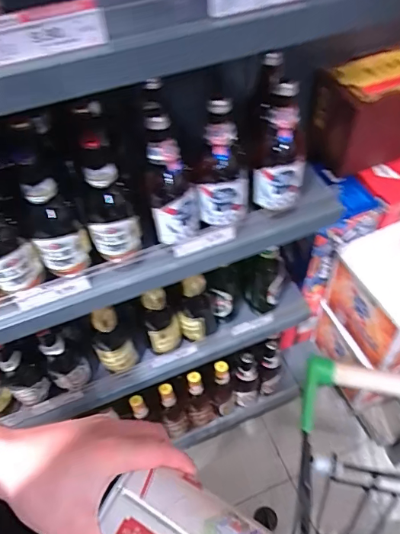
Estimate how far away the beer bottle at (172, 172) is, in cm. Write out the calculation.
Edges: (144, 82), (183, 241)
Real span ≈ 22.5 cm
Span in pixels = √((183 - 144)² + (241 - 82)²) = 164 px
Focal length ≈ 440 px
Distance from the camera = focal length × real span / span in pixels = 440 × 22.5 / 164 = 60.4 cm
